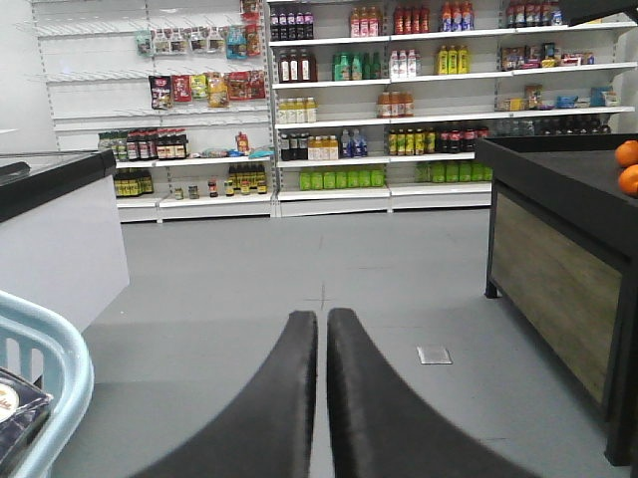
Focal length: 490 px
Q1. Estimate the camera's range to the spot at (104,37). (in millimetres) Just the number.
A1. 3868

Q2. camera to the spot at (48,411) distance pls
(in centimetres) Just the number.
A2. 26.6

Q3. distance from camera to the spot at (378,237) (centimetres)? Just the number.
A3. 328.1

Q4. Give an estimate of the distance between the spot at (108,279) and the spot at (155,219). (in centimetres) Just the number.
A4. 227.0

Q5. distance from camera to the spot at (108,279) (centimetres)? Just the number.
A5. 169.5

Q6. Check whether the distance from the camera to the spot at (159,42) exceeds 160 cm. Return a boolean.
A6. true

